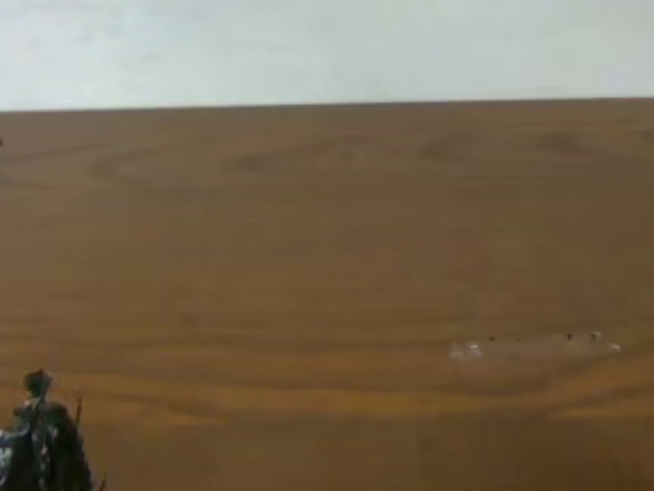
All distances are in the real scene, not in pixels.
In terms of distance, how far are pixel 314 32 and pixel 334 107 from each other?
0.208ft

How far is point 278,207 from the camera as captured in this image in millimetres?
490

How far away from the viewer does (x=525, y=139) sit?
1.738 feet

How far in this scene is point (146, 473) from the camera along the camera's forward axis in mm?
323

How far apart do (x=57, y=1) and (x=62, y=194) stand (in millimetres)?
166

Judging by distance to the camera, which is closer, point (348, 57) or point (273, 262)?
point (273, 262)

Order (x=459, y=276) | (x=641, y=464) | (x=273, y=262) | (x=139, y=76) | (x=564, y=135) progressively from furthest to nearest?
(x=139, y=76)
(x=564, y=135)
(x=273, y=262)
(x=459, y=276)
(x=641, y=464)

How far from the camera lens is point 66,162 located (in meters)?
0.585

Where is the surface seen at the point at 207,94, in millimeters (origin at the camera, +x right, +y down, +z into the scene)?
(-96, -125, 626)

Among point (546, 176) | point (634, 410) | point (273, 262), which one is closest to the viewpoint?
point (634, 410)

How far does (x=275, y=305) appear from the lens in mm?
404

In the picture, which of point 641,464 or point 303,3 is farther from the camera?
point 303,3

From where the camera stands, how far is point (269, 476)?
1.020 ft

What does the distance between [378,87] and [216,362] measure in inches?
12.22

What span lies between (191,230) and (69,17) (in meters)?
0.241

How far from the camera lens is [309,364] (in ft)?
1.189

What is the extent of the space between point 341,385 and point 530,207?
181 mm

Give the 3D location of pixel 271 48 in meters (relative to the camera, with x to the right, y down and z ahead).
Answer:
(-0.042, -0.158, 0.598)

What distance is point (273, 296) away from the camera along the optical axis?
41.2 centimetres

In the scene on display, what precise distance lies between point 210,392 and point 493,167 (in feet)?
0.834

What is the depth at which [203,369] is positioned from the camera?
1.218 feet

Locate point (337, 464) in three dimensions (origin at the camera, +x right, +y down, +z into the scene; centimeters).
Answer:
(0.6, 9.0, 31.0)

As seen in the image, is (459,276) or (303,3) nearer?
(459,276)
